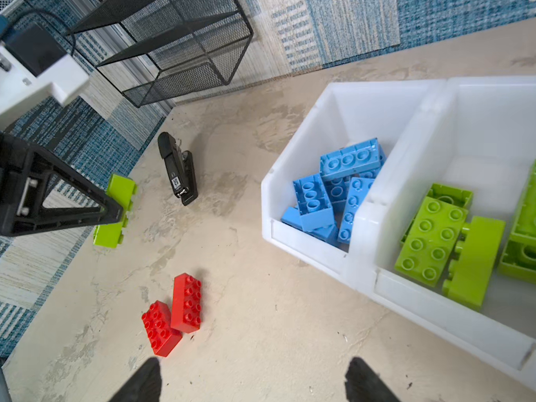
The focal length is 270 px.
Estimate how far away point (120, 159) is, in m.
0.743
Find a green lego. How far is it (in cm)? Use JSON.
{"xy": [468, 272], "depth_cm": 19.0}
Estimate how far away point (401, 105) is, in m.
0.259
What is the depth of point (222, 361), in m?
0.295
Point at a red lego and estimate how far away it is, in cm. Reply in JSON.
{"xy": [165, 337], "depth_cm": 32.8}
